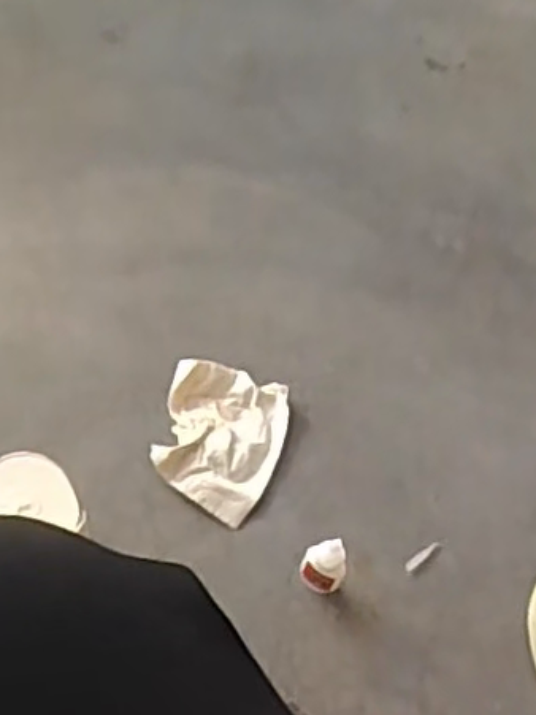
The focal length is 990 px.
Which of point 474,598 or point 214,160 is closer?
point 474,598

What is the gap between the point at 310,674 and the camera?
0.727 metres

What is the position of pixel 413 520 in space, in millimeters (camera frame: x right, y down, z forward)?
(116, 131, 787)

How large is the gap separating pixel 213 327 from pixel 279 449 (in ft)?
0.411

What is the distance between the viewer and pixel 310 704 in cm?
71.3

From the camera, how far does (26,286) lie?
34.08 inches

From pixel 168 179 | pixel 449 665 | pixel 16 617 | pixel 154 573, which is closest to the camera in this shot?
pixel 16 617

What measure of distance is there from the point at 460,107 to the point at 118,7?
34.4 cm

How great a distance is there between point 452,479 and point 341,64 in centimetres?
43.1

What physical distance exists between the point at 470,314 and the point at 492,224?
3.68 inches

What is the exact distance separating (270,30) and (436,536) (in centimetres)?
52.7

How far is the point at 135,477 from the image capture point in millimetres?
782

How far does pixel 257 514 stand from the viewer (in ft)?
2.565

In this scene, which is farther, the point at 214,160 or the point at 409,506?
the point at 214,160

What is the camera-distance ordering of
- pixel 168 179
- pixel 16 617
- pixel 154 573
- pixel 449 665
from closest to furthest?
pixel 16 617
pixel 154 573
pixel 449 665
pixel 168 179

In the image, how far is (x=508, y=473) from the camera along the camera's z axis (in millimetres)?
820

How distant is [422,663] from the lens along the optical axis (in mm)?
740

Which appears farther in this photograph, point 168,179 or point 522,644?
point 168,179

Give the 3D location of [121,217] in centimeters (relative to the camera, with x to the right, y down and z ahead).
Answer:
(-13.1, -12.2, 89.9)

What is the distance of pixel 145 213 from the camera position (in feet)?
2.958

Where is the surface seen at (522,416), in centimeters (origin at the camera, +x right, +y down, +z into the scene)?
(21.3, 5.1, 84.8)

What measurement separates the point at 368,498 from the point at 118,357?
240mm

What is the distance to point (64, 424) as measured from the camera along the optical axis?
807 millimetres
